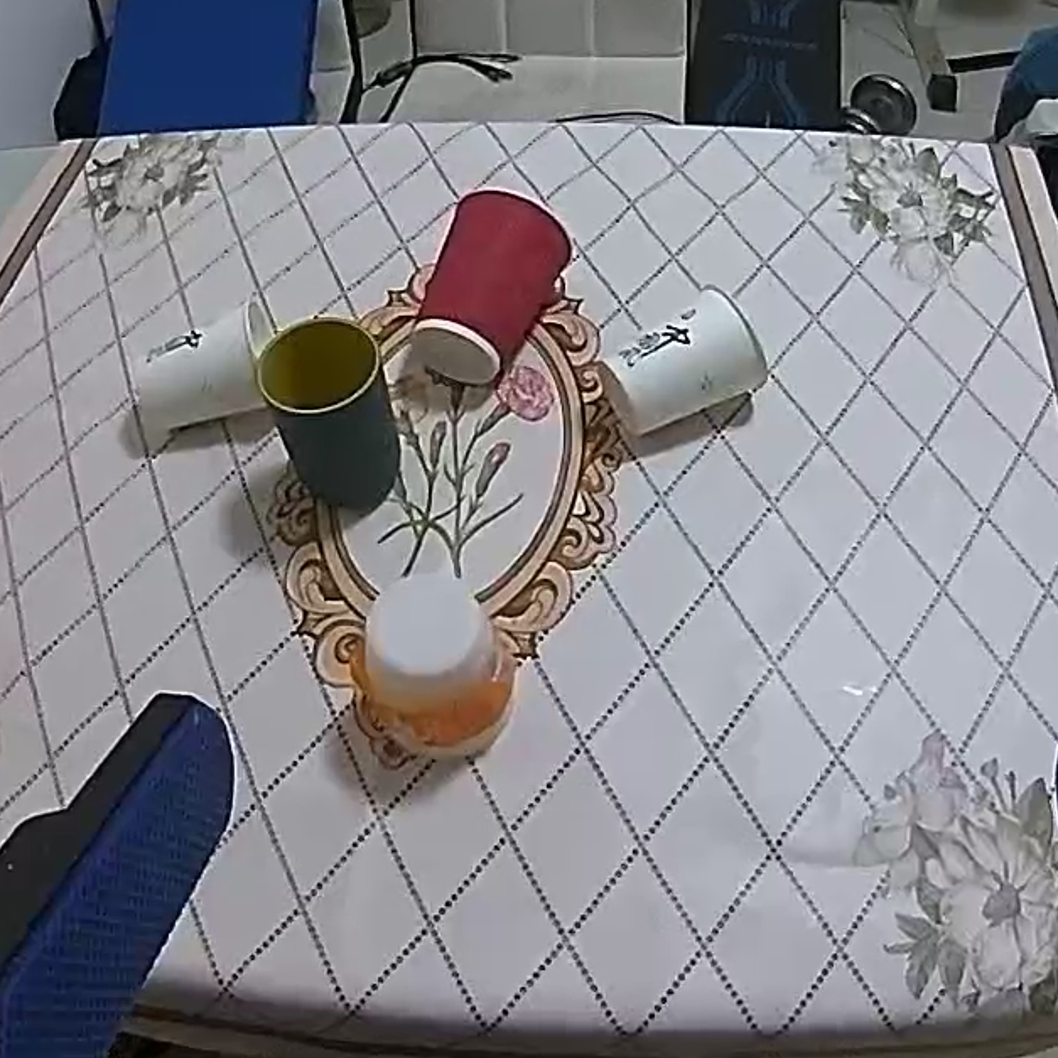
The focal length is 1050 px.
Input: If a reach ended at the red cup at (502, 260) instead of the white cup at (699, 358), which way must the arm go to fix it, left or right?
Output: right
Input: If you scanned the image starting at its left edge, which would you reach last, the red cup at (502, 260) or the white cup at (699, 358)?
Output: the white cup
